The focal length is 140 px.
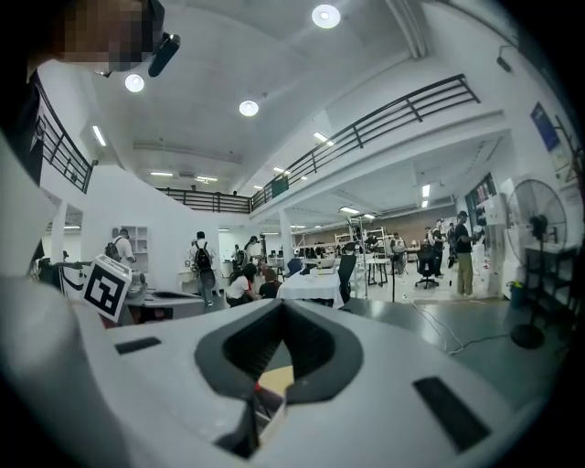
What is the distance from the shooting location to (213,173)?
6187 millimetres

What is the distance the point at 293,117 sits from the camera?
3.589m

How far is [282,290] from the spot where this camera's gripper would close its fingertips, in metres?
1.467

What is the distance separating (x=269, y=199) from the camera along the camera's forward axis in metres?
4.887

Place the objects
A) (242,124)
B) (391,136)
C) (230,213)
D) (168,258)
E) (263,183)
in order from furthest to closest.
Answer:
(263,183) > (230,213) > (242,124) > (168,258) > (391,136)

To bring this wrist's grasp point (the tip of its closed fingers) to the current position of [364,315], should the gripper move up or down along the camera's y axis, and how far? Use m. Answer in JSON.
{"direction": "down", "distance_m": 1.214}

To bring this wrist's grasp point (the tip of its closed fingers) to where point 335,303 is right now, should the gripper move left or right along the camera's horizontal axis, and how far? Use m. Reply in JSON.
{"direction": "right", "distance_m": 0.505}

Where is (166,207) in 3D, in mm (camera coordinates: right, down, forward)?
(-3106, -689, 2939)

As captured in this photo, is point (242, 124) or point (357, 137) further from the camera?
point (242, 124)

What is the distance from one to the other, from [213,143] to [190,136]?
3.034 ft

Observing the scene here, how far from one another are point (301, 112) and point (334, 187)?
279.9 cm

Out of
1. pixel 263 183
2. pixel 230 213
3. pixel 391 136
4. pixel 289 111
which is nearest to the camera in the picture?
pixel 391 136

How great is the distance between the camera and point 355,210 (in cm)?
448.2

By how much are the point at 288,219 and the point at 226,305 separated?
284.1 centimetres

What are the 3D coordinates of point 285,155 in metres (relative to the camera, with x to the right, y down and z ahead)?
(0.020, -3.511, 5.773)

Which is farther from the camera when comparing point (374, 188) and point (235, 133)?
point (235, 133)

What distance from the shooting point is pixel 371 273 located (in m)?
4.073

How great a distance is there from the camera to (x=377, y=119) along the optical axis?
1970 mm

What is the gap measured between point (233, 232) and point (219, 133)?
3874mm

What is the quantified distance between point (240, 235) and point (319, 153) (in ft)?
14.282

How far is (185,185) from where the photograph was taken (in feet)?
20.294

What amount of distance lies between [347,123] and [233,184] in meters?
6.106

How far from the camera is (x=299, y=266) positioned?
11.630 ft

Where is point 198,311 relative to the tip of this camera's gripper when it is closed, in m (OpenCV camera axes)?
(-0.135, 0.075, 0.081)

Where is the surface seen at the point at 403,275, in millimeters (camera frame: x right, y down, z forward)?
(3993, 1432, 3711)

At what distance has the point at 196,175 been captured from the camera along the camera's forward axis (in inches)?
236.36
